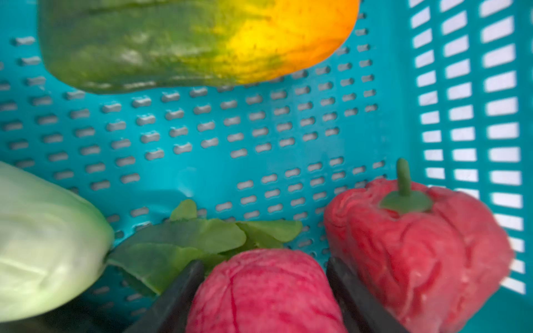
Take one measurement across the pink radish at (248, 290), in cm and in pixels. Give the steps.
True size ≈ 5.2 cm
Opposite edges: (196, 290), (331, 290)
Size in pixels = 331 - 196 = 135 px
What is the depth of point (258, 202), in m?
0.12
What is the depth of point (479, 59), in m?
0.09
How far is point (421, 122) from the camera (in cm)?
11.6
